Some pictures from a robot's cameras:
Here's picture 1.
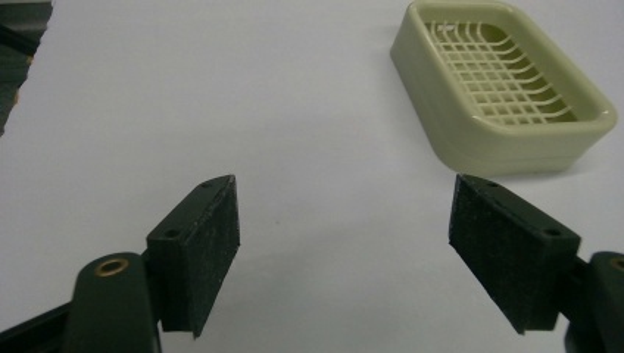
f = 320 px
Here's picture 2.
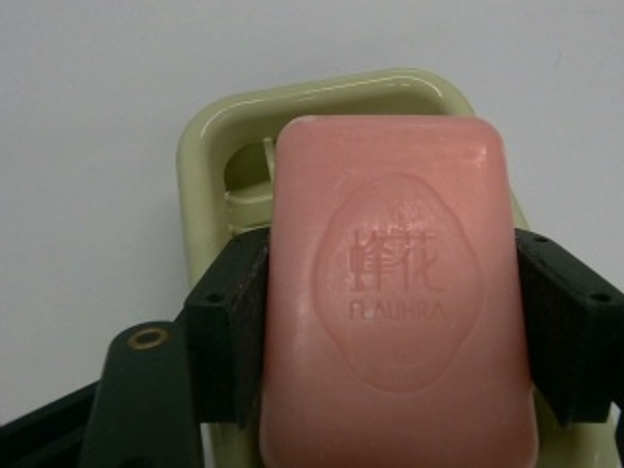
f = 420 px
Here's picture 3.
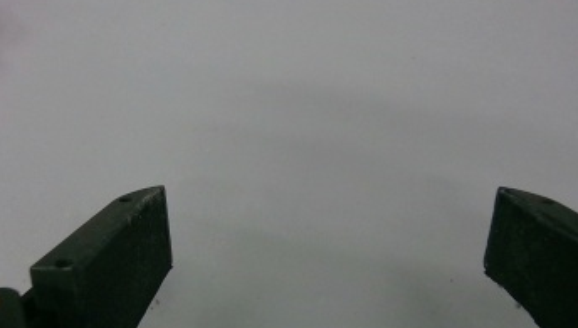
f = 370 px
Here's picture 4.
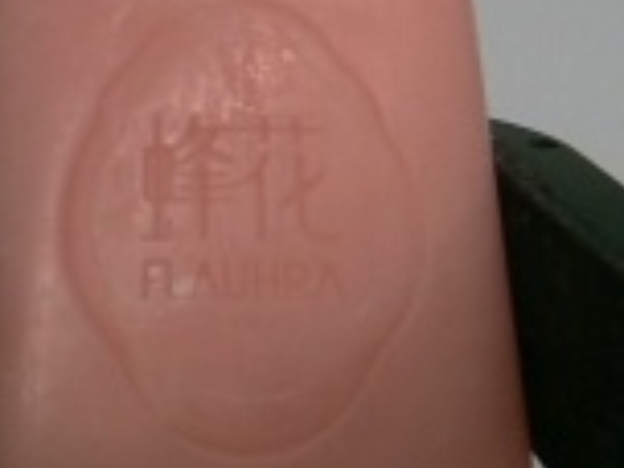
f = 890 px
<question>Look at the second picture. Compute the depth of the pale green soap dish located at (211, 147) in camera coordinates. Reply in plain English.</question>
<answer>The estimated depth of the pale green soap dish located at (211, 147) from the camera is 11.8 cm.</answer>
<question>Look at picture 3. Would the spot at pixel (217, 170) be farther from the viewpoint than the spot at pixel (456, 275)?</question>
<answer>yep</answer>
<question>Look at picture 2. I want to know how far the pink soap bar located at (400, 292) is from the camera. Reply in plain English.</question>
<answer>Looking through the camera, the pink soap bar located at (400, 292) is about 7.6 cm away.</answer>
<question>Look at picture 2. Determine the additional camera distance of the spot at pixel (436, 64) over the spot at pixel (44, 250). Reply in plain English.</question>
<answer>The front-to-back separation from the spot at pixel (44, 250) back to the spot at pixel (436, 64) is 2.7 cm.</answer>
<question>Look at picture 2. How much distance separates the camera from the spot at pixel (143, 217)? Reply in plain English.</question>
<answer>The camera sees the spot at pixel (143, 217) at a depth of 14.2 cm.</answer>
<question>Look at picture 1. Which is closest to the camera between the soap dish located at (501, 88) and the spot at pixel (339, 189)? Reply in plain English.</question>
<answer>Of the soap dish located at (501, 88) and the spot at pixel (339, 189), the one in front from the camera's view is the spot at pixel (339, 189).</answer>
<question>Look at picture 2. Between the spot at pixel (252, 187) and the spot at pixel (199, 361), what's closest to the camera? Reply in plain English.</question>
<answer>Of the spot at pixel (252, 187) and the spot at pixel (199, 361), the lower depth value goes to the spot at pixel (199, 361).</answer>
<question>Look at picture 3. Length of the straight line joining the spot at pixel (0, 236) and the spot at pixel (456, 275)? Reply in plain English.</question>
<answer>Measured in 3D, the distance from the spot at pixel (0, 236) to the spot at pixel (456, 275) is 15.1 cm.</answer>
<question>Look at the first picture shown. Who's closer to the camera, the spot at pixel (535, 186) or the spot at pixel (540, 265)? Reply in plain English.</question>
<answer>From the camera's viewpoint, the closer of the spot at pixel (535, 186) and the spot at pixel (540, 265) is the spot at pixel (540, 265).</answer>
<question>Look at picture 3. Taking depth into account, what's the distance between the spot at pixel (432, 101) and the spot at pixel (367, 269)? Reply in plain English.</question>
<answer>Measured point to point, the spot at pixel (432, 101) and the spot at pixel (367, 269) are 8.1 cm apart.</answer>
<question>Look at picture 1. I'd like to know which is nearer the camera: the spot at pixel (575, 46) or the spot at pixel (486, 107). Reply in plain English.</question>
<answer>Of the spot at pixel (575, 46) and the spot at pixel (486, 107), the shallower in depth is the spot at pixel (486, 107).</answer>
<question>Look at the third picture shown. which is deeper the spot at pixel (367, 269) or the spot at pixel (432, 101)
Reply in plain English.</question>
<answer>Between the spot at pixel (367, 269) and the spot at pixel (432, 101), the more distant from the lens is the spot at pixel (432, 101).</answer>
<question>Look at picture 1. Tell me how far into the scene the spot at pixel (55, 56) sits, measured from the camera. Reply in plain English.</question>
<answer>The camera's distance to the spot at pixel (55, 56) comes out to 19.6 cm.</answer>
